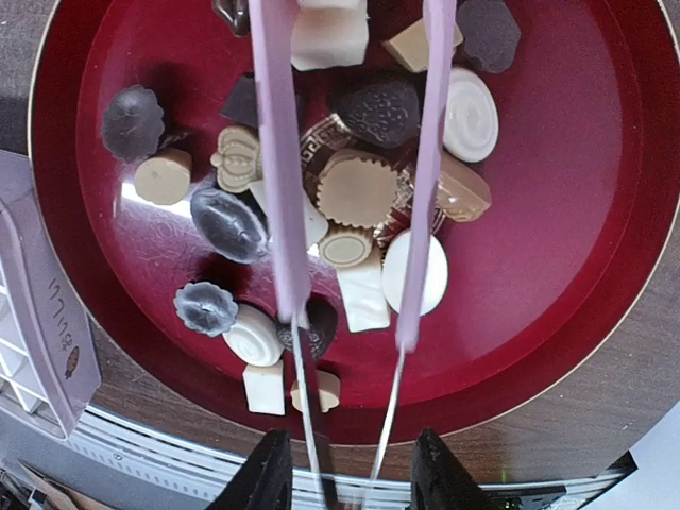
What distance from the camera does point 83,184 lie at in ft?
0.467

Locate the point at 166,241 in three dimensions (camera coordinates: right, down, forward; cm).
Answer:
(-8.6, -0.5, 15.9)

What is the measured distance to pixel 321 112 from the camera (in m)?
0.129

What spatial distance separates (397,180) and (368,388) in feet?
0.428

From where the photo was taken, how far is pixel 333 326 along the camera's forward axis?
6.87 inches

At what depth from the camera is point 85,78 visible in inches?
4.63

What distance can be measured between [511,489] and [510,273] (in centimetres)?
29.9

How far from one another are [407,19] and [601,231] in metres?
0.140

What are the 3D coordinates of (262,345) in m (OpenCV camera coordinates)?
(-0.041, 0.046, 0.172)

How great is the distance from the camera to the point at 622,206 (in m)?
0.146

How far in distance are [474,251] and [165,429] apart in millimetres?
268

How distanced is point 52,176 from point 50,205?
0.53 inches

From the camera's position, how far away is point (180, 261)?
164mm

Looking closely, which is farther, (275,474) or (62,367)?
(62,367)

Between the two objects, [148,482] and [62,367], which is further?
[148,482]

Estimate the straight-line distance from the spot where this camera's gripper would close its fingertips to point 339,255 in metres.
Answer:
0.074

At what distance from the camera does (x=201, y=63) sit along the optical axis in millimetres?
120

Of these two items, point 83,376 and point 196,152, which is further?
point 83,376

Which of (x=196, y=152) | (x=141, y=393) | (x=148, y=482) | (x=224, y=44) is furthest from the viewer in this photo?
(x=148, y=482)

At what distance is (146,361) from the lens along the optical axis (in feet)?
0.565

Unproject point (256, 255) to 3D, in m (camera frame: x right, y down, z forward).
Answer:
(-0.035, 0.001, 0.140)

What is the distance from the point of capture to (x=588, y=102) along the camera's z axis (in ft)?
0.407

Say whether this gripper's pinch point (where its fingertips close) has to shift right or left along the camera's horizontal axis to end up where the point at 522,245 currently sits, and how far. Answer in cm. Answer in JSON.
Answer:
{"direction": "right", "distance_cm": 8.4}

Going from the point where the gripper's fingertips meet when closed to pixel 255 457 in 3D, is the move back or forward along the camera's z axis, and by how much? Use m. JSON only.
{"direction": "back", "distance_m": 0.017}

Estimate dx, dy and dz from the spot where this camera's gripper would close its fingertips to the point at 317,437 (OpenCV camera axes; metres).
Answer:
(-0.019, 0.060, 0.112)

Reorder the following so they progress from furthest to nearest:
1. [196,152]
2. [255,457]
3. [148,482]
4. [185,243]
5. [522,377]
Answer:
[148,482], [522,377], [185,243], [196,152], [255,457]

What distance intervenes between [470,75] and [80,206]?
183 mm
